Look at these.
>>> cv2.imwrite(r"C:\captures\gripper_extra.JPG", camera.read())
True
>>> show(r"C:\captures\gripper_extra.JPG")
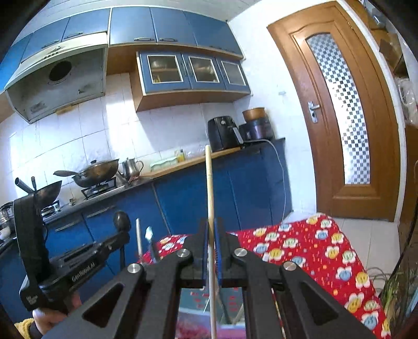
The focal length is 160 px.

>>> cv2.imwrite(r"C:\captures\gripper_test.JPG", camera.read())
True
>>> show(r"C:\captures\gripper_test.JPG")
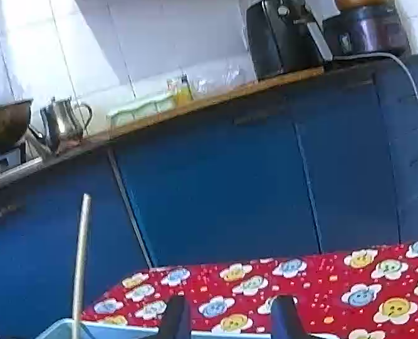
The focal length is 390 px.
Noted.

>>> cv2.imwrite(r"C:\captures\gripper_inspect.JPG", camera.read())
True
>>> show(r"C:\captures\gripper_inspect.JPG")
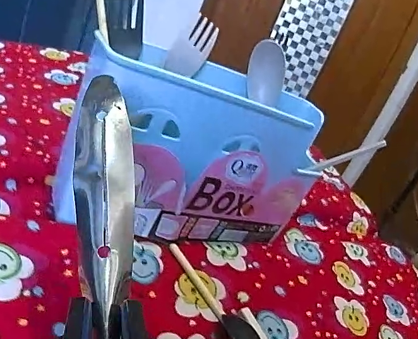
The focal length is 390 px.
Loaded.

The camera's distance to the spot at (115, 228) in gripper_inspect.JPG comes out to 4.3 inches.
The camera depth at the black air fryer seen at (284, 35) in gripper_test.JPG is 47.1 inches.
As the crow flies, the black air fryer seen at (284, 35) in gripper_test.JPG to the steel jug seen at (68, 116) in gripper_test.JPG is 28.7 inches.
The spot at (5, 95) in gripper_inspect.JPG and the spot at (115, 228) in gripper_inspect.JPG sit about 11.2 inches from each other.
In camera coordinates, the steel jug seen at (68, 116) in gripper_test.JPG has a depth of 43.7 inches.
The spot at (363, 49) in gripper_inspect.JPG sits 58.9 inches from the camera.
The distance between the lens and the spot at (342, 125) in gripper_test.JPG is 42.2 inches.
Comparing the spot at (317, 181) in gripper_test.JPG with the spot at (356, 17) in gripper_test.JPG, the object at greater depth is the spot at (356, 17) in gripper_test.JPG.
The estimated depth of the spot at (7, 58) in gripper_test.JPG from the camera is 43.4 inches.
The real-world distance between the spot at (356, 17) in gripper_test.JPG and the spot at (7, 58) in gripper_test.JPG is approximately 48.0 inches.
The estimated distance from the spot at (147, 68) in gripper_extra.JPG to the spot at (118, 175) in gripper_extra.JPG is 32.3 inches.
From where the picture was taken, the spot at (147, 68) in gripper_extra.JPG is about 34.0 inches away.
